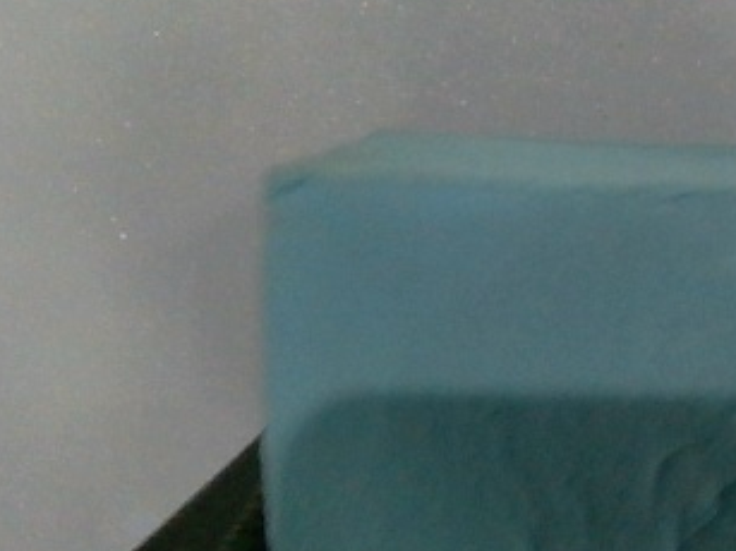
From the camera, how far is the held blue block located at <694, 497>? 63 mm
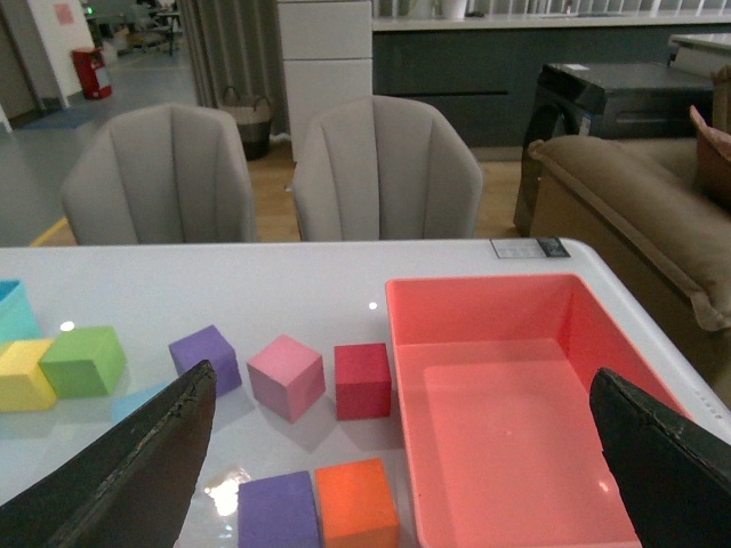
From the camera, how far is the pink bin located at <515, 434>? 497 mm
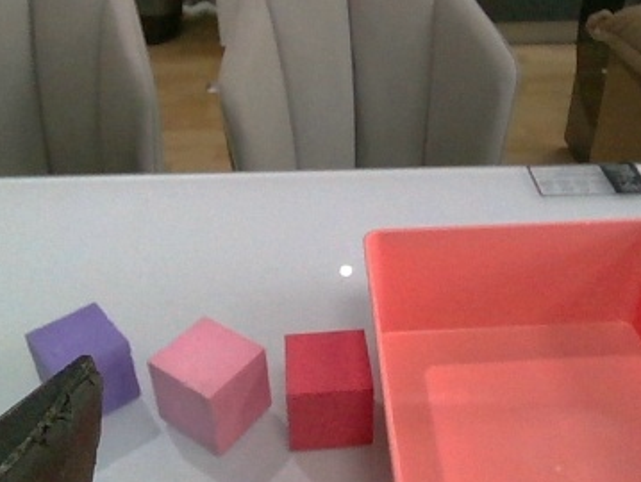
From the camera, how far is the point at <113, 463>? 510 mm
